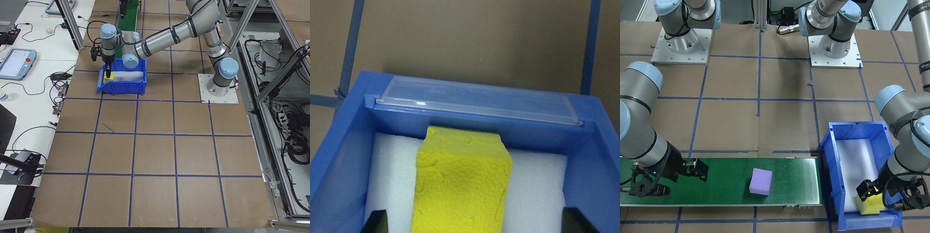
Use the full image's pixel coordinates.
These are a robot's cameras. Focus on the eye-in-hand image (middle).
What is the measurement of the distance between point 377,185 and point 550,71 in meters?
0.197

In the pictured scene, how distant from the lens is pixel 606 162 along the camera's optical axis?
7.76 inches

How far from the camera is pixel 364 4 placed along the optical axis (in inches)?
11.10

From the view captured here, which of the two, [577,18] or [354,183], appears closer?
[354,183]

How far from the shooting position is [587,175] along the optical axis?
217 millimetres

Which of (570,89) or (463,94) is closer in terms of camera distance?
(463,94)

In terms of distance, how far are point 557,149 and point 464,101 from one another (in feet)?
0.310

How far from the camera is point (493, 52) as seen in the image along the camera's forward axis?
0.940ft

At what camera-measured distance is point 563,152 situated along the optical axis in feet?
0.821

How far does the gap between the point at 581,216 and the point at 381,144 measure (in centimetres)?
16.7

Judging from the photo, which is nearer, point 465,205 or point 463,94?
point 465,205

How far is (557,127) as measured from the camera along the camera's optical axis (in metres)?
0.219

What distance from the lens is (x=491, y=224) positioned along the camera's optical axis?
18.2cm

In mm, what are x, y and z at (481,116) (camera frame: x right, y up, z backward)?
(13, 0, -214)

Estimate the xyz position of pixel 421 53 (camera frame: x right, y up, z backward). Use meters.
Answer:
(-0.044, 0.063, -0.283)

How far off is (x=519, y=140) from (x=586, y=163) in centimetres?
5.3

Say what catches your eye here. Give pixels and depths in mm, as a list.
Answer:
- yellow block (460,193): 178 mm

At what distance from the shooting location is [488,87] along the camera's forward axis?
232mm
